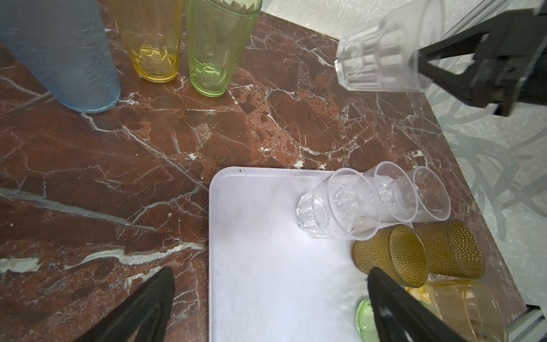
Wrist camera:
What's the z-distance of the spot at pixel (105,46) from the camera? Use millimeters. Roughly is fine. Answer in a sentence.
Relative to the camera, the spot at pixel (105,46) sits at a depth of 202 millimeters.
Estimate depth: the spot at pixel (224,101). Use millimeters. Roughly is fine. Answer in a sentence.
The spot at pixel (224,101) lies at roughly 325 millimeters from the camera.
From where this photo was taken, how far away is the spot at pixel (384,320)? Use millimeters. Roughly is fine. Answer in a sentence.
The spot at pixel (384,320) sits 83 millimeters from the camera.
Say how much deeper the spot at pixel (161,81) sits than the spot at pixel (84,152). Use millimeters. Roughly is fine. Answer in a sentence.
The depth gap between the spot at pixel (84,152) and the farther spot at pixel (161,81) is 68 millimeters.
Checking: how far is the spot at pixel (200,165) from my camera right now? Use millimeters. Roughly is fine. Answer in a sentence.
The range from the camera to the spot at pixel (200,165) is 271 millimeters.
